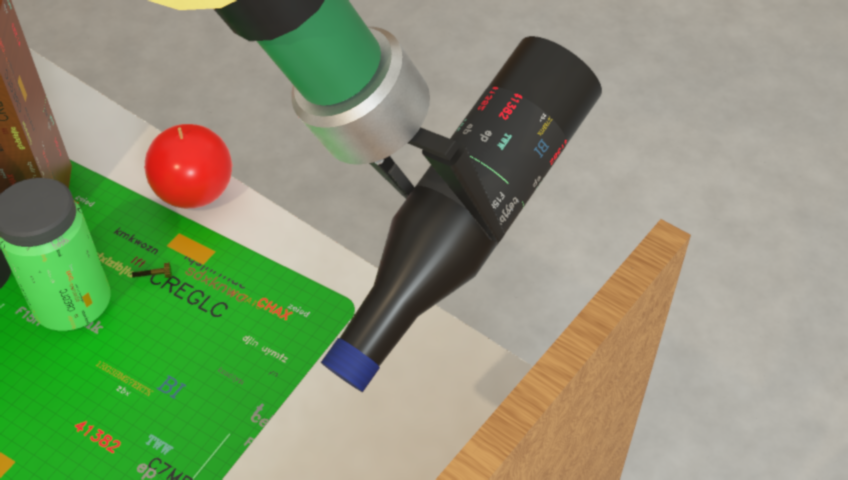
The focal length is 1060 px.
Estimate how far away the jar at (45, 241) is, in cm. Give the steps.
Actual size ≈ 12.0 cm
Edges: (23, 181), (77, 327)
Size in the image = sqrt((77 - 23)^2 + (327 - 181)^2) = 156 px
Depth = focal length * actual size / size in the image = 1060 * 12.0 / 156 = 81.5 cm
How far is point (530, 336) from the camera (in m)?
1.56
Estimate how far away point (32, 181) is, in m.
0.76
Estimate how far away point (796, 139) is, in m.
1.82
